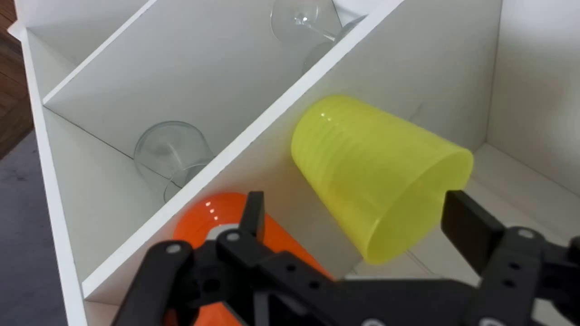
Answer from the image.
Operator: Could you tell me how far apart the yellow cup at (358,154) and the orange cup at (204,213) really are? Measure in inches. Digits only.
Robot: 3.7
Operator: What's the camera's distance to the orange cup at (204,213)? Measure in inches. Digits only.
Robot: 7.7
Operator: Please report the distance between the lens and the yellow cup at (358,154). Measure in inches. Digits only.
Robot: 7.0
